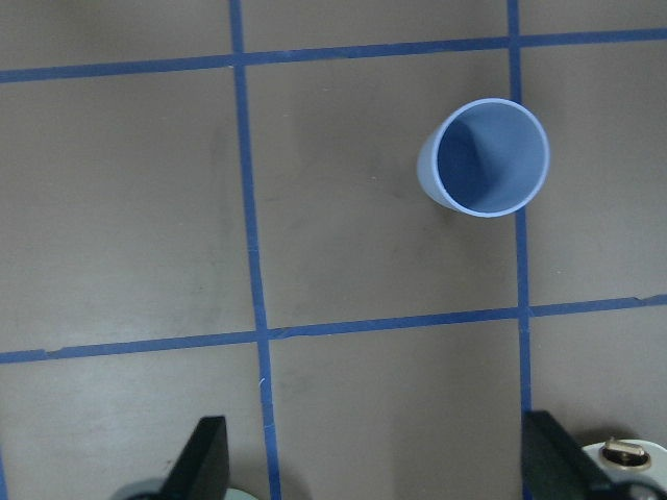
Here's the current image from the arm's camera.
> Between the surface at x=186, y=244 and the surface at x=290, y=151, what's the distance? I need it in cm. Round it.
Approximately 12 cm.
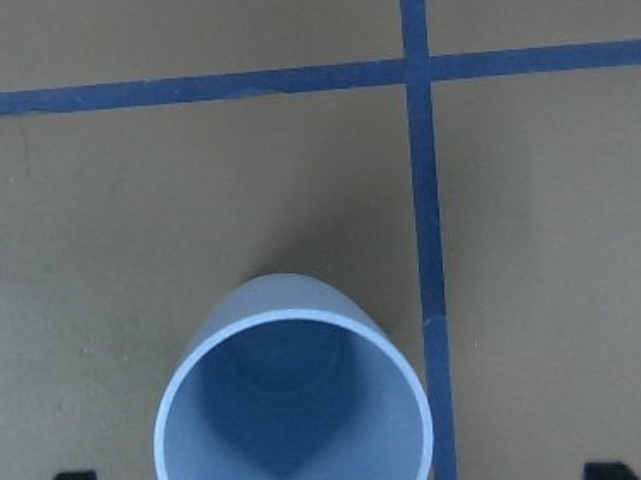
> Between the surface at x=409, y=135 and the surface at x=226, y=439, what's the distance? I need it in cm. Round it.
Approximately 14 cm.
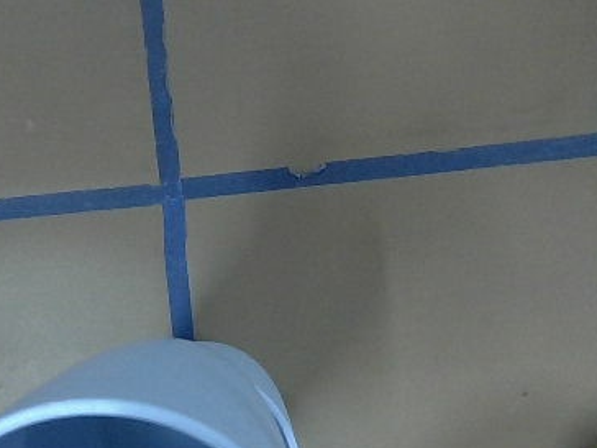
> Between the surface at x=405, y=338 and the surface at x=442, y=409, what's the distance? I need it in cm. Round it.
Approximately 4 cm.
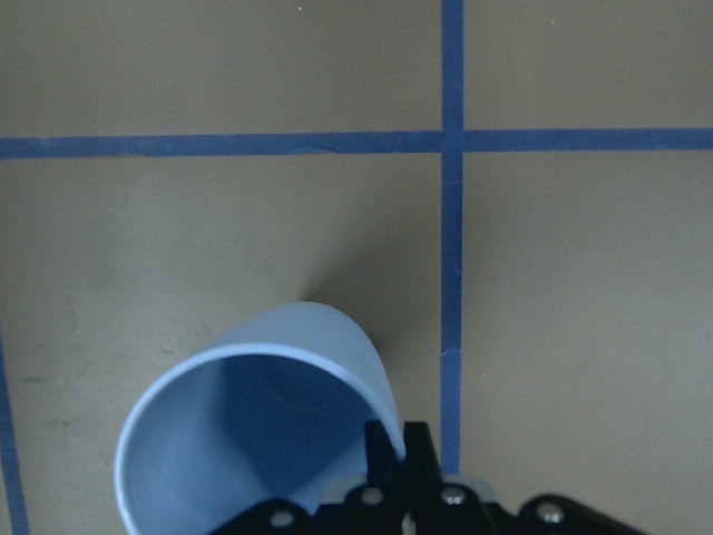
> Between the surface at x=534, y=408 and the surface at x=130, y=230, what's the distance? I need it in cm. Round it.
Approximately 22 cm.
